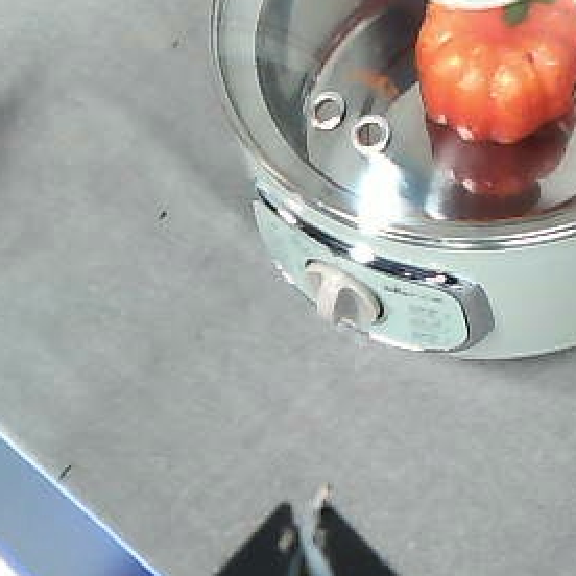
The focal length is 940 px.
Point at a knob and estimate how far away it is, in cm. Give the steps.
Pixel: (345, 301)
Opposite edges: (307, 278), (374, 320)
Span in pixels = √((374 - 307)² + (320 - 278)²) = 79 px
True span ≈ 3.5 cm
Distance from the camera = focal length × true span / span in pixels = 940 × 3.5 / 79 = 41.6 cm
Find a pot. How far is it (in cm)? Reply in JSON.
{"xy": [410, 245], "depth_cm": 36.5}
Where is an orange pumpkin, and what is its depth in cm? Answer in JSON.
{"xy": [504, 67], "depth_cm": 41.9}
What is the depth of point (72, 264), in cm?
54.9
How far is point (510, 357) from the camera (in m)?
0.475
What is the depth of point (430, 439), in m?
0.469
